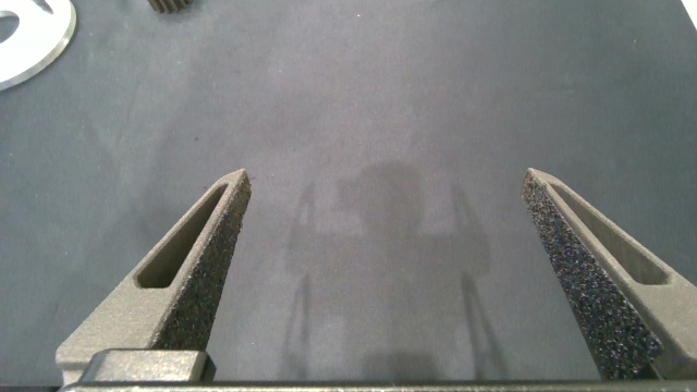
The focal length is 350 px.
If I'm looking through this camera, how far away is the spot at pixel <513, 243> in mm? Roughly is fine.

234 mm

What's the distance to the spot at pixel <450, 280> from the camera position in mm? Roughly is fine.

226 mm

camera to the spot at pixel <627, 105> distance pls
Report lengths in mm. Roughly is fine.

273 mm

What's the range from the camera to the spot at pixel <228, 212> in mm? Roughly is fine.

104 mm

Range to the spot at pixel <667, 223> in mm? Roughly is fine.

235 mm

Please tell me the depth of the spot at pixel <429, 243> as seen from the camera. Report lengths in mm. Roughly is fine.

237 mm

distance from the spot at pixel <627, 105> to the spot at pixel <513, 243> in mm? Roughly is fine.

154 mm

